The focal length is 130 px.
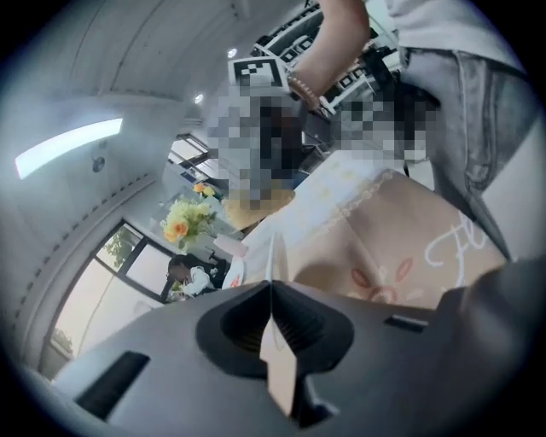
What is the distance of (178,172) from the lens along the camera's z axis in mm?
2786

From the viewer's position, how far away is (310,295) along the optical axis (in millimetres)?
77

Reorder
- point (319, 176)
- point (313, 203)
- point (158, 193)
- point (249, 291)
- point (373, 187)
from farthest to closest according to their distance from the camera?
point (158, 193) > point (319, 176) > point (313, 203) > point (373, 187) > point (249, 291)

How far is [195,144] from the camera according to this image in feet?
11.18

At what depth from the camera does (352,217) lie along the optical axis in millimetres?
208

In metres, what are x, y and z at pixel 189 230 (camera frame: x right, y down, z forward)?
(-0.227, 0.035, 0.321)

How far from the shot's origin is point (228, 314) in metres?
0.06

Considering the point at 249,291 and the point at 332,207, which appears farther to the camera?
the point at 332,207

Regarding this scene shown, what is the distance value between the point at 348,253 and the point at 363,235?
0.124 feet

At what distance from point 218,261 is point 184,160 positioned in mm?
2920

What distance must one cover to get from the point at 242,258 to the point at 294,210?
0.27m

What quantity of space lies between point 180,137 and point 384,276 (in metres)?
4.90

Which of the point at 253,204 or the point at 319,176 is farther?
the point at 319,176

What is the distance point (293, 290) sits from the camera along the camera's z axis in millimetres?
89

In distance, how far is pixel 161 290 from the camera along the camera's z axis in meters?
1.60

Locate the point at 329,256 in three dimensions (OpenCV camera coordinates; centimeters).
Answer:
(9.7, 6.4, 20.0)

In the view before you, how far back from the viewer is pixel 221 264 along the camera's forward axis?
201.0cm

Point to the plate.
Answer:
(275, 271)
